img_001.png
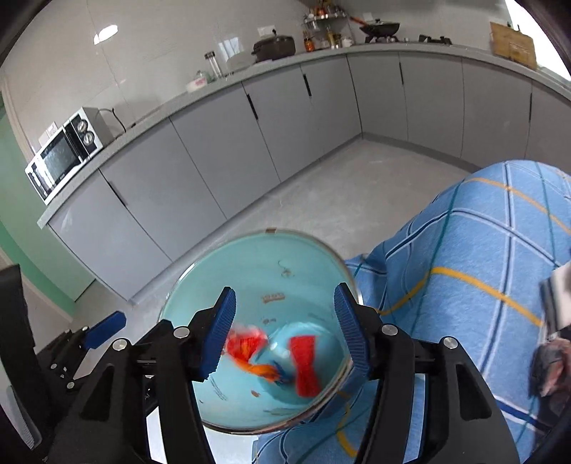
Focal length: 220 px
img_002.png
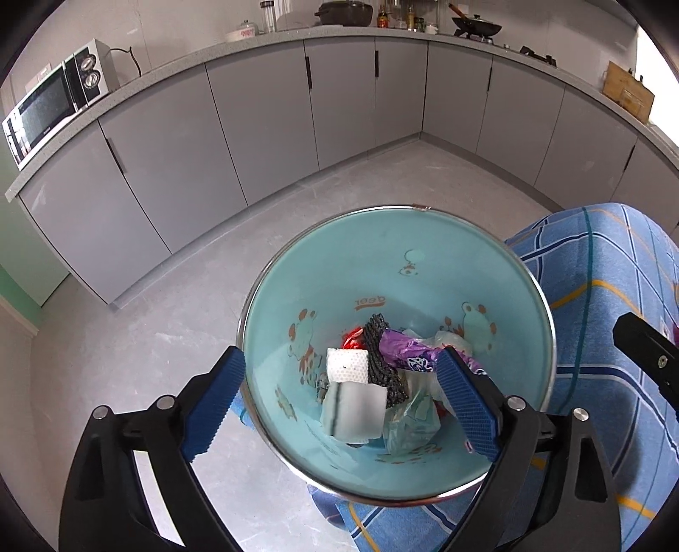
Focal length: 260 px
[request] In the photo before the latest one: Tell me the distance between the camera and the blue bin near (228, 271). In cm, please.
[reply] That's 28.9 cm.
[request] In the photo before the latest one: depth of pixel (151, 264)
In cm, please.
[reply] Depth: 104.2 cm.
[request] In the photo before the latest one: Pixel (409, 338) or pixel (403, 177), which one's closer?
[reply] Pixel (409, 338) is in front.
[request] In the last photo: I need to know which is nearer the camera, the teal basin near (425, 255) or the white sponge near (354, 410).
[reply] The white sponge is closer.
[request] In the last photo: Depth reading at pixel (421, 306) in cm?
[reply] Pixel (421, 306) sits about 30.0 cm away.
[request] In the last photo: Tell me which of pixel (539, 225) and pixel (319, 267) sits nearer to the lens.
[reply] I'd say pixel (319, 267).
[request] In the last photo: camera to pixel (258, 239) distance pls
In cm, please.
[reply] Close to 106.4 cm.
